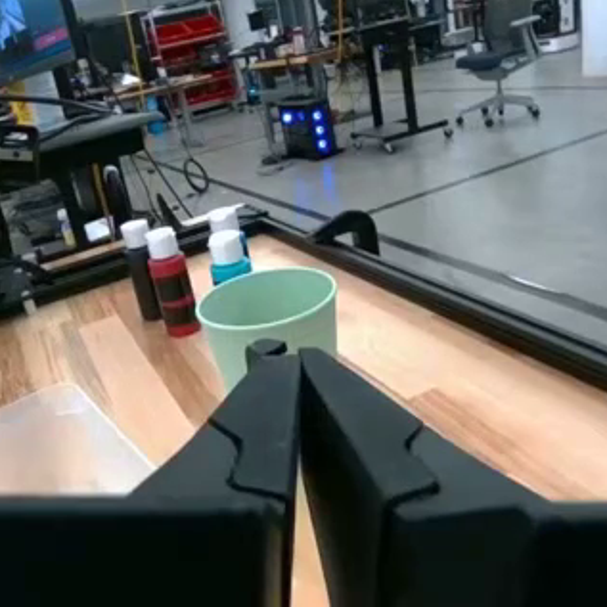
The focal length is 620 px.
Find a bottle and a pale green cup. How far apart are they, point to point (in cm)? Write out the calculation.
Bottle: at (169, 265), depth ~ 57.9 cm
Pale green cup: at (274, 303), depth ~ 37.6 cm
Difference in the image plane ~ 8.9 cm
Depth difference = 57.9 - 37.6 = 20.3 cm
Straight-line distance = sqrt(difference in the image plane**2 + depth difference**2) = sqrt(8.9**2 + 20.3**2) = 22.2 cm
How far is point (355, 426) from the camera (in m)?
0.074
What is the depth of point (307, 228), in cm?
74.4
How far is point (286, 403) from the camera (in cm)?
8.1
